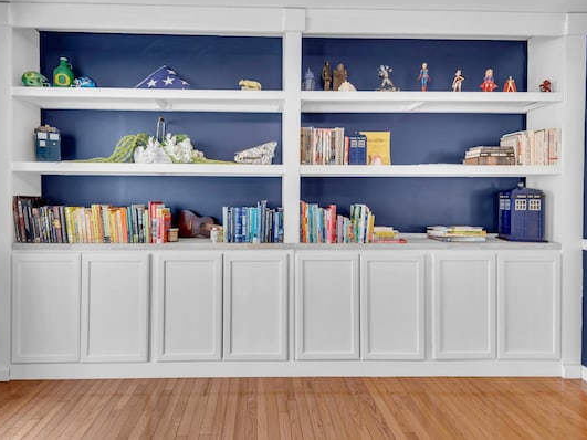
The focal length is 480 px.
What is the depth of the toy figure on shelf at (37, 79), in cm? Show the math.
Endpoints: (21, 79), (47, 79)
Real span ~ 18.2 cm
Span in the image = 47 - 21 = 26 px
Distance = focal length * real span / span in the image = 480 * 18.2 / 26 = 336.0 cm
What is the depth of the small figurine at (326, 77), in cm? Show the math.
Endpoints: (326, 61), (326, 90)
Real span ~ 21.9 cm
Span in the image = 90 - 61 = 29 px
Distance = focal length * real span / span in the image = 480 * 21.9 / 29 = 362.5 cm
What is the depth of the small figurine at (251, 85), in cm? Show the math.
Endpoints: (238, 84), (261, 85)
Real span ~ 16.5 cm
Span in the image = sqrt((261 - 238)**2 + (85 - 84)**2) = 23 px
Distance = focal length * real span / span in the image = 480 * 16.5 / 23 = 344.3 cm
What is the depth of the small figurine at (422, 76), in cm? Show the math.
Endpoints: (425, 62), (422, 91)
Real span ~ 21.6 cm
Span in the image = sqrt((425 - 422)**2 + (91 - 62)**2) = 29 px
Distance = focal length * real span / span in the image = 480 * 21.6 / 29 = 357.5 cm
